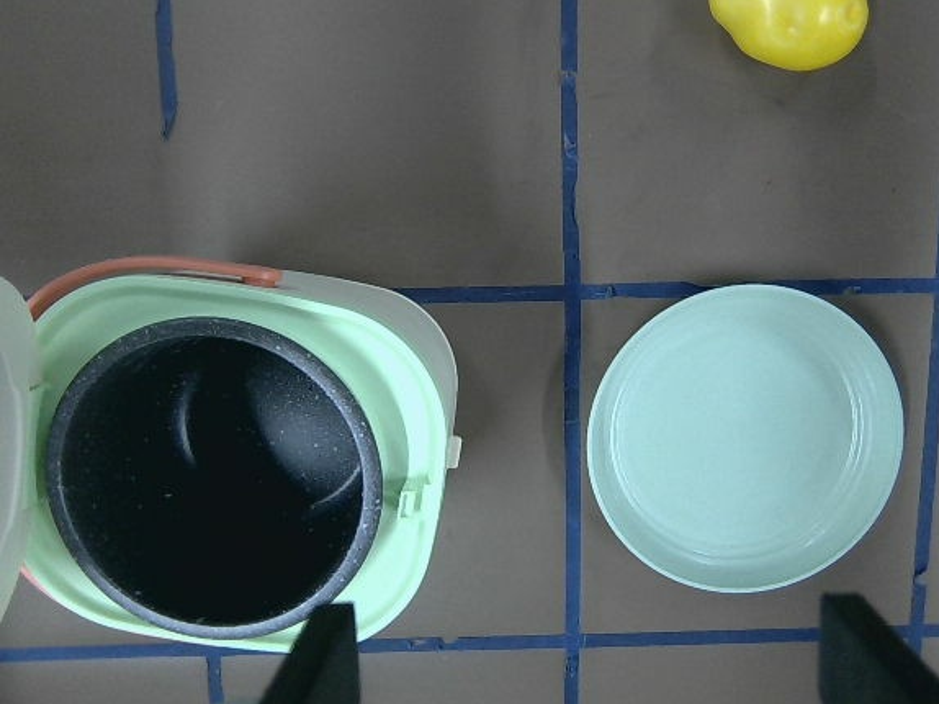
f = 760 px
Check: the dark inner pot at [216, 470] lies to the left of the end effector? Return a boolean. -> True
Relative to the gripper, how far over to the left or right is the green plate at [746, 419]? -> Right by 13.0 cm
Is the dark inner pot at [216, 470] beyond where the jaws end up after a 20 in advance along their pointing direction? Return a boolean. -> False
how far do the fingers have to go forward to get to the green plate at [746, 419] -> 33.3 cm
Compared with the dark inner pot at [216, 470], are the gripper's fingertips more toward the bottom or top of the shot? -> Bottom
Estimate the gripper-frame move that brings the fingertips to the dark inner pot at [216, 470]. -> Left by 19.1 cm; down by 4.2 cm; forward by 27.2 cm
